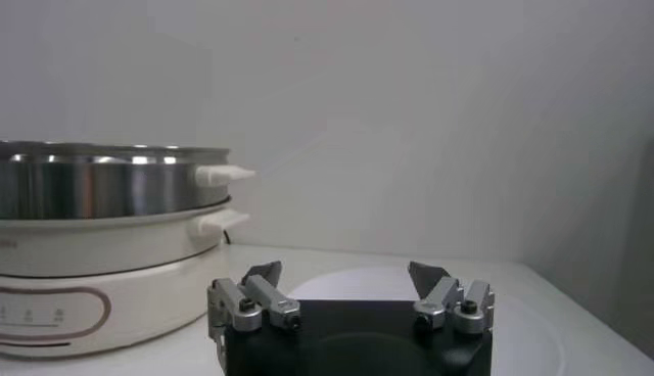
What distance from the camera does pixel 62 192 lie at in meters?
0.32

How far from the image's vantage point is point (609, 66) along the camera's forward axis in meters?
0.65

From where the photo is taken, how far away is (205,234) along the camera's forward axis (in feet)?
1.35

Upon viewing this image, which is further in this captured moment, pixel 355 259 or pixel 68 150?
pixel 355 259

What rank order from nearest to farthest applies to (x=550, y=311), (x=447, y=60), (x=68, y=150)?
(x=68, y=150) < (x=550, y=311) < (x=447, y=60)

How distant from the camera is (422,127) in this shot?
70.7cm

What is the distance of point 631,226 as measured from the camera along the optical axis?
0.68 meters

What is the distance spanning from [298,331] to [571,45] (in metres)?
0.78

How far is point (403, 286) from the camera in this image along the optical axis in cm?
54.2

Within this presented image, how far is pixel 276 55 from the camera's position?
0.73m

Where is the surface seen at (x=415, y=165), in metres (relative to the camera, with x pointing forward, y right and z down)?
(0.720, 0.182, -0.053)

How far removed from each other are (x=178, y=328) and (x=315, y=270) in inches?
10.82

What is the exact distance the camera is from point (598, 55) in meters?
0.65

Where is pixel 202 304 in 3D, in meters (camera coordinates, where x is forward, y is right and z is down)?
(0.434, -0.167, 0.150)

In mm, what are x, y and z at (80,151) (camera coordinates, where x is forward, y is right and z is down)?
(323, -244, -37)

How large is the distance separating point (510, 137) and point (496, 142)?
2.9cm

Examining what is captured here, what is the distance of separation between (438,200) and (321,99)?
13.21 inches

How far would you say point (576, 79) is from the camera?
0.66 m

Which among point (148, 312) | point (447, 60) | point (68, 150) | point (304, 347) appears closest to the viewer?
point (304, 347)

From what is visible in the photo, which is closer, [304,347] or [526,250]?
[304,347]

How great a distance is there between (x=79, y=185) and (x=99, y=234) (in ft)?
0.17

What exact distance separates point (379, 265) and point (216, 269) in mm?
339

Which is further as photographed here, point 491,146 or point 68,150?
point 491,146
